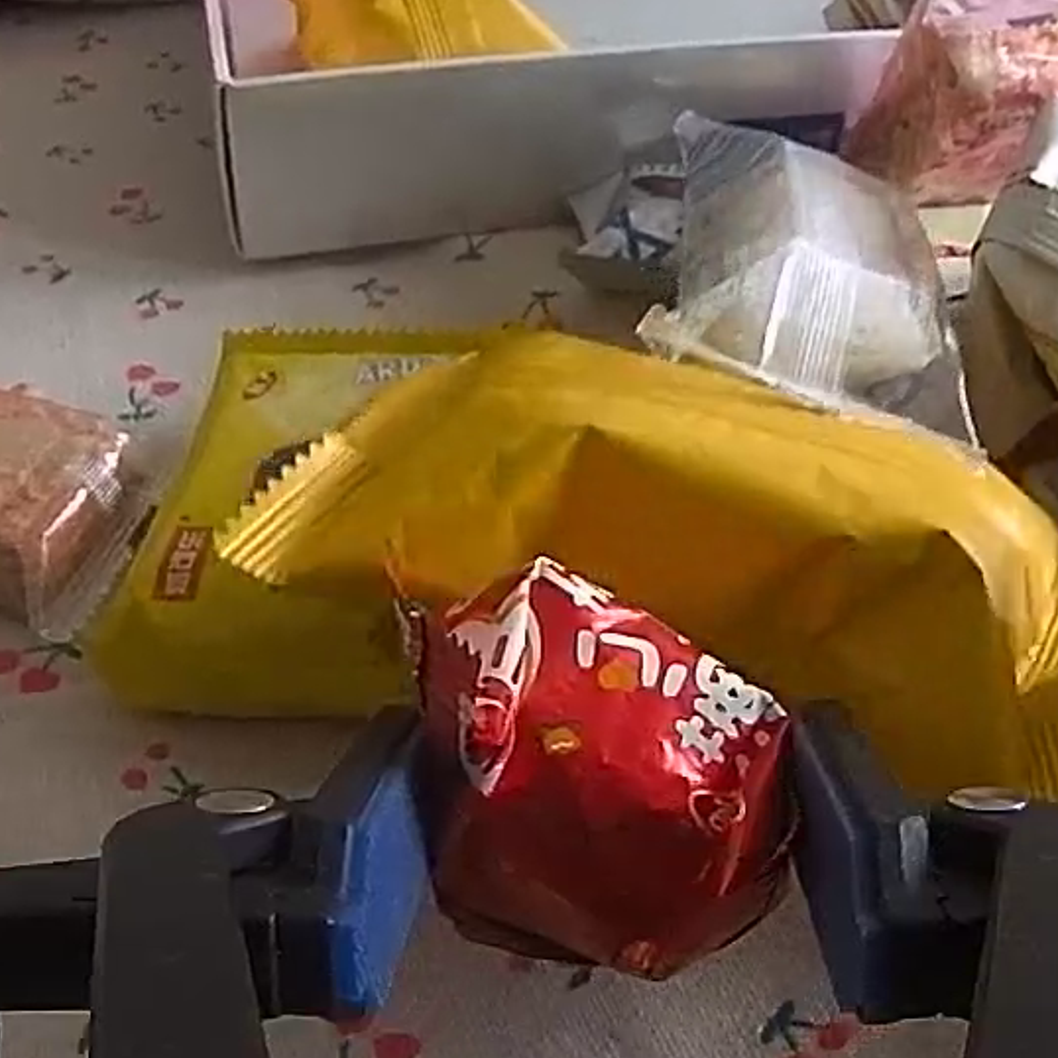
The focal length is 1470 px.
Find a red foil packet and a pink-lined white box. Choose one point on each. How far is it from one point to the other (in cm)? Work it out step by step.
Red foil packet: at (598, 775), depth ≈ 12.5 cm
Pink-lined white box: at (423, 154), depth ≈ 31.2 cm
Difference in the image plane ≈ 9.3 cm
Depth difference = 31.2 - 12.5 = 18.7 cm
Total distance = √(difference in the image plane² + depth difference²) = √(9.3² + 18.7²) = 20.9 cm
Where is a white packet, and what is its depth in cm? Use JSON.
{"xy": [807, 266], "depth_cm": 22.5}
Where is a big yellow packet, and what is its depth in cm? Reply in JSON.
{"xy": [720, 520], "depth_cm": 18.8}
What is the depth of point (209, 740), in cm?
21.6
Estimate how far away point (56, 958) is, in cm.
8.6
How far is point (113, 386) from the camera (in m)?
0.289
